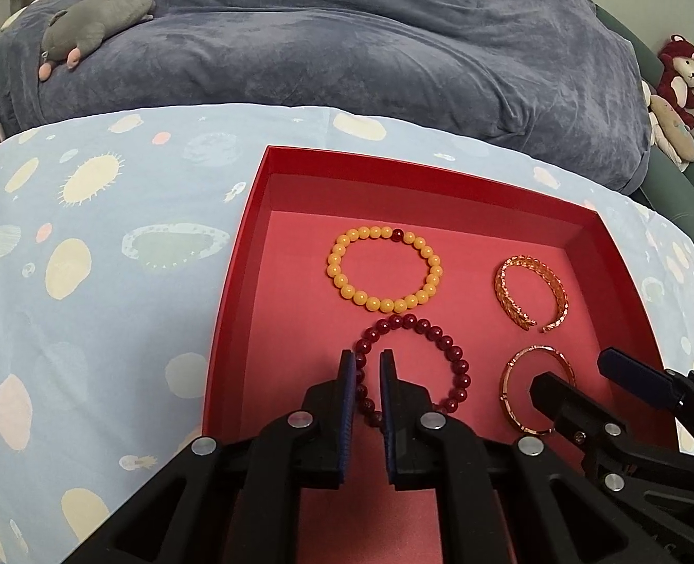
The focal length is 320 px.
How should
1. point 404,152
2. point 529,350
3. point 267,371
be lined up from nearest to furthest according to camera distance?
1. point 267,371
2. point 529,350
3. point 404,152

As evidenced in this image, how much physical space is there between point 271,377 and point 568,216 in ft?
0.730

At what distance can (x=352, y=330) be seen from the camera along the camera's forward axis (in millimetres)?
158

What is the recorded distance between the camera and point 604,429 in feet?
0.240

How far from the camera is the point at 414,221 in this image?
7.80 inches

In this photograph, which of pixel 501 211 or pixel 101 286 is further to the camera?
pixel 501 211

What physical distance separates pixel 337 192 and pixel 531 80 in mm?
868

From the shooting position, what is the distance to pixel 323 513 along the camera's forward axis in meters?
0.109

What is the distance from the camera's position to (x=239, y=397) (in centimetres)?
12.6

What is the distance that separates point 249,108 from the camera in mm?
263

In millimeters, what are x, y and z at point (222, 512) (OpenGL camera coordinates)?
(-30, -54, -55)

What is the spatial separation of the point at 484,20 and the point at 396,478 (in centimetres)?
119.0

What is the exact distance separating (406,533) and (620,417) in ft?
0.539

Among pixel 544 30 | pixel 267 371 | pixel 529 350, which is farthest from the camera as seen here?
pixel 544 30

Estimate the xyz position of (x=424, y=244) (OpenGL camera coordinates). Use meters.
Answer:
(0.047, 0.023, -0.189)

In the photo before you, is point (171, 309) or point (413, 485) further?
point (171, 309)

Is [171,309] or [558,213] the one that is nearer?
[171,309]

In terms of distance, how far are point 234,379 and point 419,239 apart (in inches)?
5.19

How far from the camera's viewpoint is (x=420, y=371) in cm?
15.1

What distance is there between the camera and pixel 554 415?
0.105 metres

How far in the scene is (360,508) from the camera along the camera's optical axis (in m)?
0.112

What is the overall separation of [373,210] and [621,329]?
7.51 inches

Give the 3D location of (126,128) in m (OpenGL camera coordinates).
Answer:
(-0.222, 0.149, -0.230)
